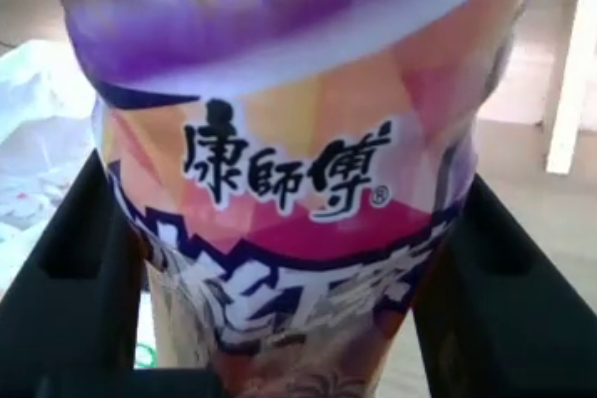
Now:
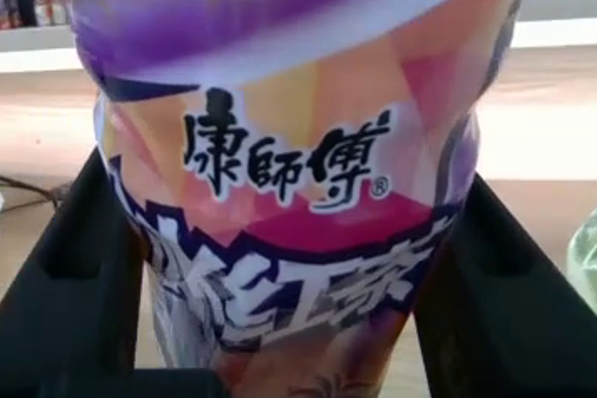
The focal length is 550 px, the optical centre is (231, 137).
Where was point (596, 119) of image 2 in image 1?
out of view
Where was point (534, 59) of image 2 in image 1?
out of view
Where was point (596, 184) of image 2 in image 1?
out of view
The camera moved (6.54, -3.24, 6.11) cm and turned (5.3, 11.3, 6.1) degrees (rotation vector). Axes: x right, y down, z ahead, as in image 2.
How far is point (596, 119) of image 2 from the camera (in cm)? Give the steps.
Same point in image 1: out of view, so can't triangulate
Depth ≈ 47.6 cm
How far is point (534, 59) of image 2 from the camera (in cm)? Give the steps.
Same point in image 1: out of view, so can't triangulate
Depth ≈ 46.6 cm
